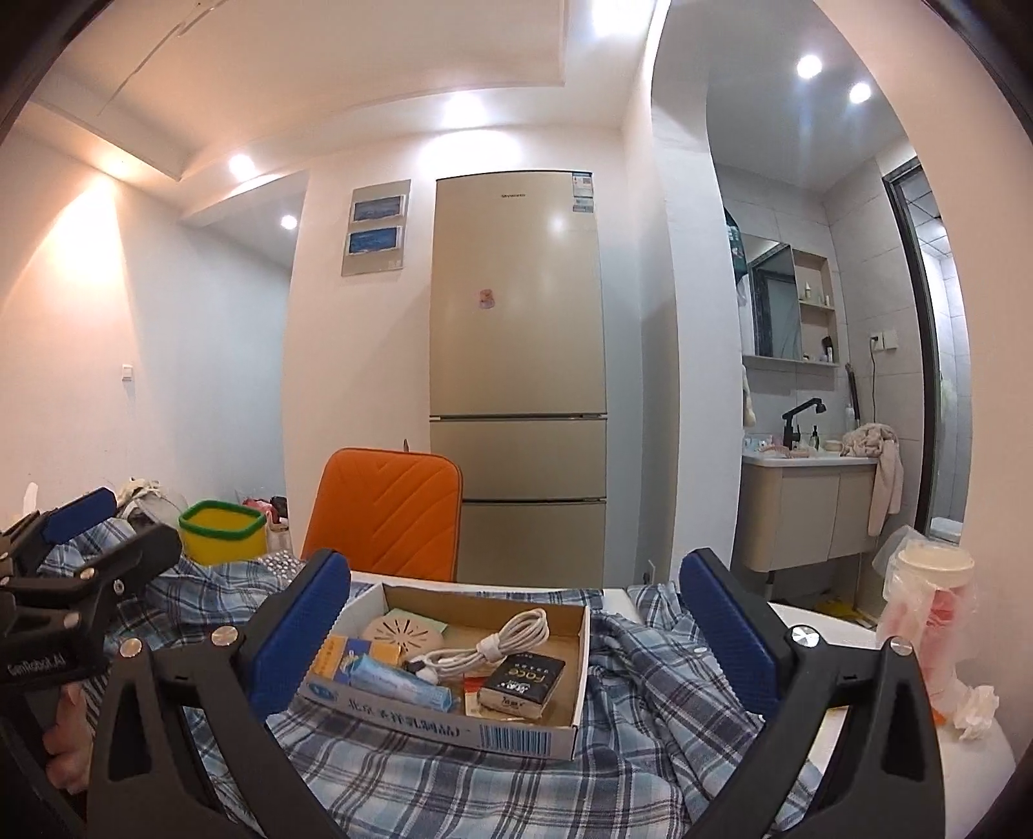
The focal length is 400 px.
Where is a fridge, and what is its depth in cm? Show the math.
Pixel: (518, 374)
Endpoints: (430, 379), (604, 379)
Span in pixels = 604 − 430 = 174 px
Actual span ≈ 51.4 cm
Distance = focal length × actual span ÷ span in pixels = 400 × 51.4 ÷ 174 = 118.2 cm
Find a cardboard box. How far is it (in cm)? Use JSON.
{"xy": [471, 619], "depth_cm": 40.4}
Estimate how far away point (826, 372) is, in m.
1.536
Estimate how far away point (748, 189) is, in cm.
153.5
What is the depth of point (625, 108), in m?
1.375
